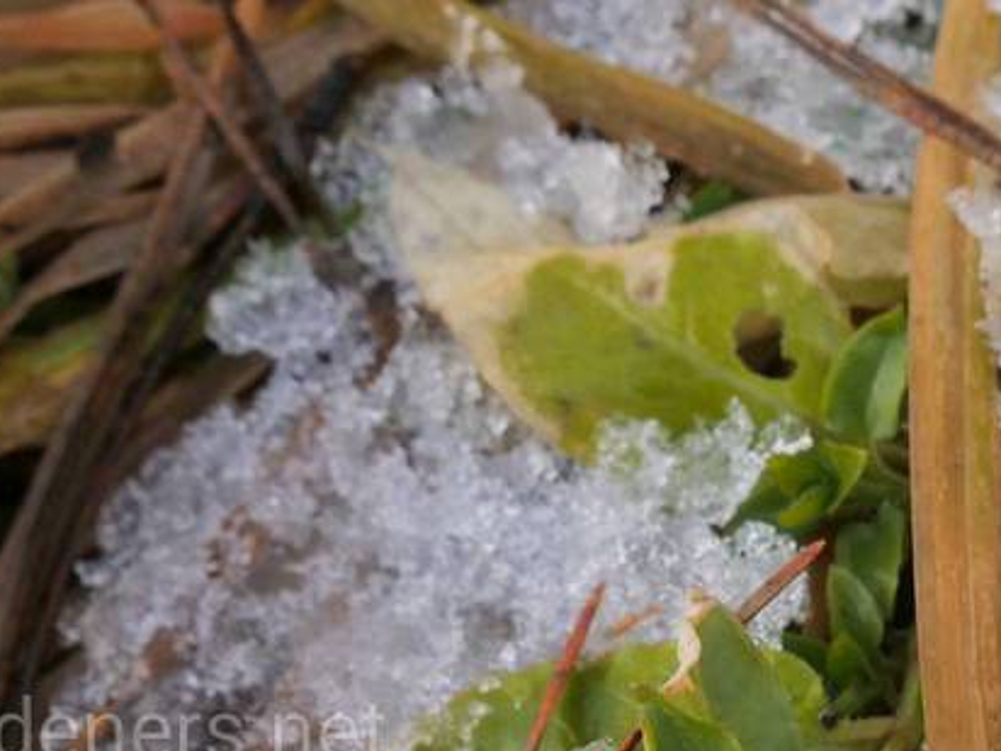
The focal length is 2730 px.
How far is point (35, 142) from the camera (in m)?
0.233
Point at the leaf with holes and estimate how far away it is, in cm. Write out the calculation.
Location: (674, 314)
Endpoints: (470, 348), (902, 275)
Apparent size = √((902 - 470)² + (348 - 275)²) = 438 px
Physical size ≈ 3.3 cm
Depth = focal length × physical size / apparent size = 2730 × 3.3 / 438 = 20.6 cm
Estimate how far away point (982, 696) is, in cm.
17.9
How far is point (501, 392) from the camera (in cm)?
21.3
